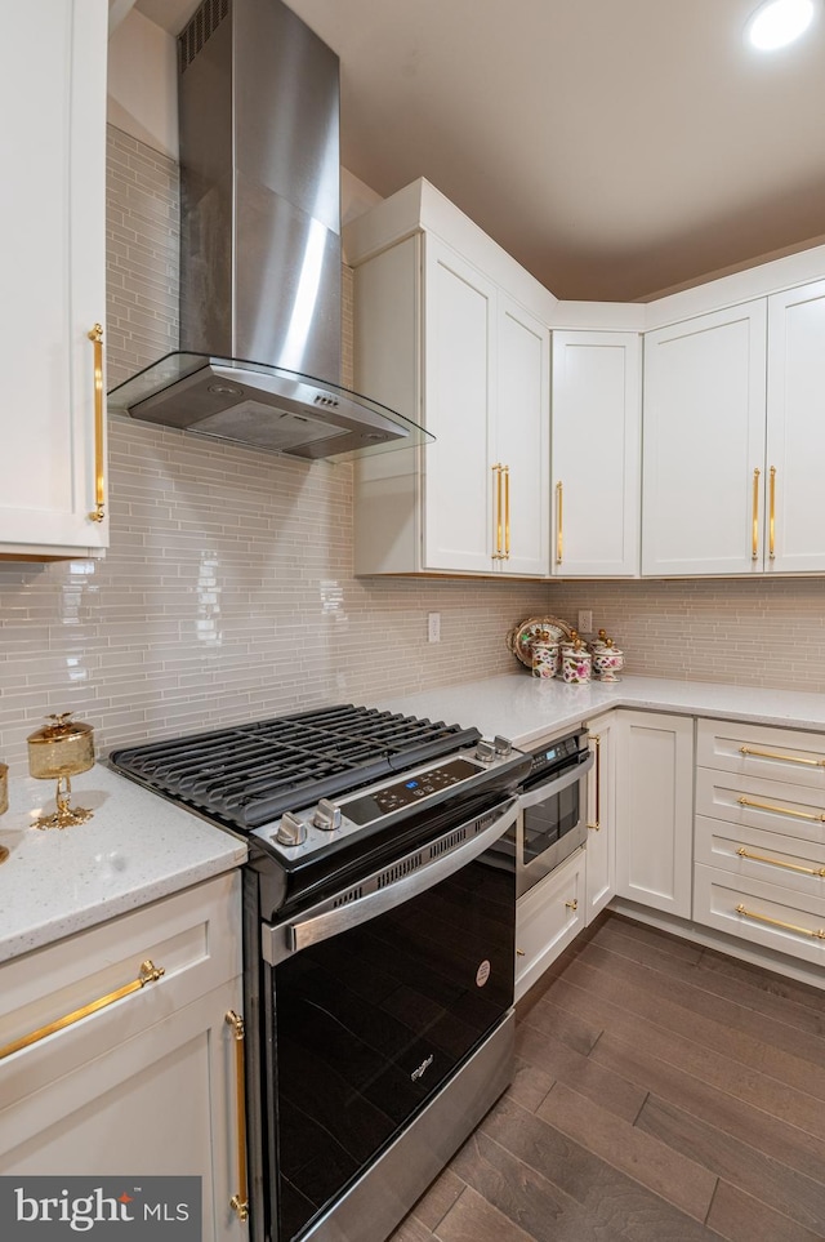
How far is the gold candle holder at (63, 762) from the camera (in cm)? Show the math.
Opposite edges: (59, 714), (66, 828)
Actual span ~ 19.6 cm
Span in pixels = sqrt((66 - 59)**2 + (828 - 714)**2) = 114 px
Focal length ~ 580 px
Depth = focal length * actual span / span in pixels = 580 * 19.6 / 114 = 99.7 cm
